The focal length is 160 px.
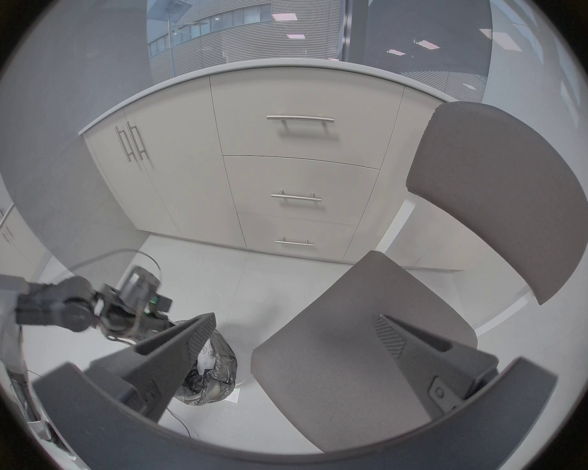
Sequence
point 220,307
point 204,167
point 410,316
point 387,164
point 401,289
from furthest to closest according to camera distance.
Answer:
point 220,307, point 204,167, point 387,164, point 401,289, point 410,316

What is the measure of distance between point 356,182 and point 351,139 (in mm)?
126

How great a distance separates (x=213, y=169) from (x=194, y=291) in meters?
0.597

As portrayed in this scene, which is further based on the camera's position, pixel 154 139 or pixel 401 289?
pixel 154 139

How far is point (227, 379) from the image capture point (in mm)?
322

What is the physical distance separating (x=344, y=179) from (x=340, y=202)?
0.270 feet

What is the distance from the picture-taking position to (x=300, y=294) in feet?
2.424

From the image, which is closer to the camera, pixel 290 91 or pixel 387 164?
pixel 290 91

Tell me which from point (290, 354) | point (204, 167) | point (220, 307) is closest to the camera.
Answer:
point (290, 354)

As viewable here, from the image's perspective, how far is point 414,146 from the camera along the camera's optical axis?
0.324 m

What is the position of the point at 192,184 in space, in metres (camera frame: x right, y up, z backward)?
(-0.368, 0.182, -0.517)

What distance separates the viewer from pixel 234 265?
2.721ft

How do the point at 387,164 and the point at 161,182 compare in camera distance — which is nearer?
the point at 387,164

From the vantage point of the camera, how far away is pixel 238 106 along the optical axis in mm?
322

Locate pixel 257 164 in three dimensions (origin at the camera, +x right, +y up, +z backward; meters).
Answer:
(-0.102, 0.201, -0.438)

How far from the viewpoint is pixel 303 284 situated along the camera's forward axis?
0.775m

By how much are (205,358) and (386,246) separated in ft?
2.070

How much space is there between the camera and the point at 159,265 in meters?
0.783

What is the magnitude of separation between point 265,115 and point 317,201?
0.289 m

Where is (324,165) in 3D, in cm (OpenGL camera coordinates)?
(8.1, 18.6, -41.7)

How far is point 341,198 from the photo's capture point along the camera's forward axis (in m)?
0.487

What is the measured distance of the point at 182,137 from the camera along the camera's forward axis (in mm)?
386

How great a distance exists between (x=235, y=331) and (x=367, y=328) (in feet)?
1.882
